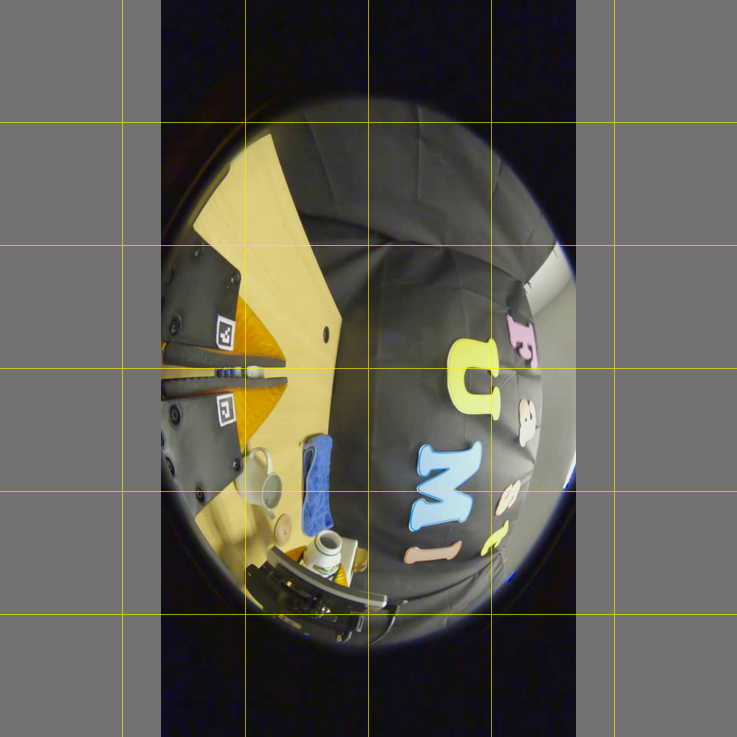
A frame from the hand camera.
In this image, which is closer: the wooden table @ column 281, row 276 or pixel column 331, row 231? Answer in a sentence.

The wooden table @ column 281, row 276 is closest.

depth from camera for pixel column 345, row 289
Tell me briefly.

0.832 metres.

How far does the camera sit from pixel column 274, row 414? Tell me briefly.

Around 0.341 metres.

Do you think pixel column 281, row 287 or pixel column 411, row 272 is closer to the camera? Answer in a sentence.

That's pixel column 281, row 287.

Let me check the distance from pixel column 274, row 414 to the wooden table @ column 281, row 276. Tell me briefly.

Around 0.284 metres.

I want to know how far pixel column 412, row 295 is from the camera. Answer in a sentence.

Its depth is about 0.746 metres.

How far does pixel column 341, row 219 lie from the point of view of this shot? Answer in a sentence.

It's 0.650 metres away.

